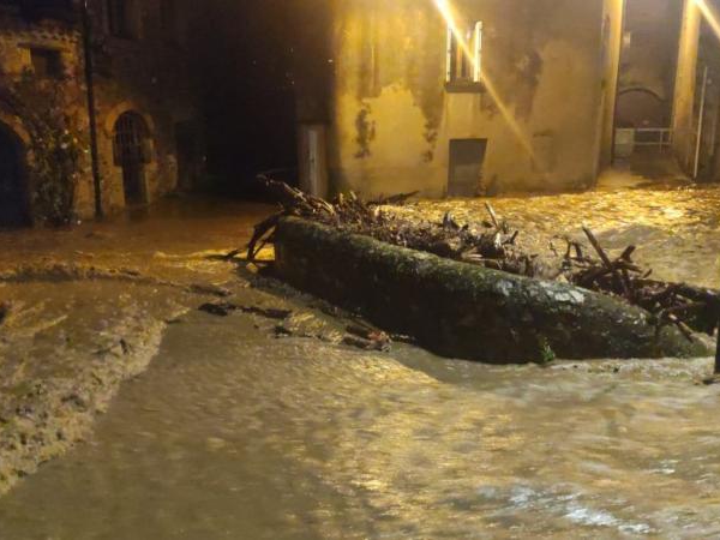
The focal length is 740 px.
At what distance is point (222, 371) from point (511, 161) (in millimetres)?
11089

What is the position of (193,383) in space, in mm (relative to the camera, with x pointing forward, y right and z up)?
(6093, -1372, -936)

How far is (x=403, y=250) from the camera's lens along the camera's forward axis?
747 cm

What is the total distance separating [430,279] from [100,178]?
10993mm

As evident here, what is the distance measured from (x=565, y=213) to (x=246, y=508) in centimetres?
1072

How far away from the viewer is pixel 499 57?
1541 cm

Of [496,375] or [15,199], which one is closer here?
[496,375]

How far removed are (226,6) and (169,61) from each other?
2295 millimetres

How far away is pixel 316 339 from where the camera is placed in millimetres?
7377

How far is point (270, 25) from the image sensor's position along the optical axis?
16716 millimetres

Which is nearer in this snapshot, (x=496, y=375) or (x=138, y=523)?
(x=138, y=523)

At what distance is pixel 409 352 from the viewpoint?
6.84 m

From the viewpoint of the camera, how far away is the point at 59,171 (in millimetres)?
14753

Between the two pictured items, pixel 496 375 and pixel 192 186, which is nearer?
pixel 496 375

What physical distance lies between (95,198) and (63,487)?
12.5m

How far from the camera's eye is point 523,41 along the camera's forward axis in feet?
50.7

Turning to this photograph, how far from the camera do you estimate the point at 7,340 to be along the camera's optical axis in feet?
22.9

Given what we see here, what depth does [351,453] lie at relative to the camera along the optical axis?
4.58 m

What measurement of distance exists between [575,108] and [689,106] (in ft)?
13.1

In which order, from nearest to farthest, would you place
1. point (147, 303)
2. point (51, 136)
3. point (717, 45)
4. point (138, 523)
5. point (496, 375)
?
point (138, 523)
point (496, 375)
point (147, 303)
point (51, 136)
point (717, 45)

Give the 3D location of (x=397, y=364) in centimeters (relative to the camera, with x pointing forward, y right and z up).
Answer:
(656, 33, -83)

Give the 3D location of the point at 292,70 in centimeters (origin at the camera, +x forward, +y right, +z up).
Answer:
(1560, -143, 421)

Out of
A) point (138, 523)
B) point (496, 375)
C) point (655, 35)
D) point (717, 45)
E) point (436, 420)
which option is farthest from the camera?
point (655, 35)
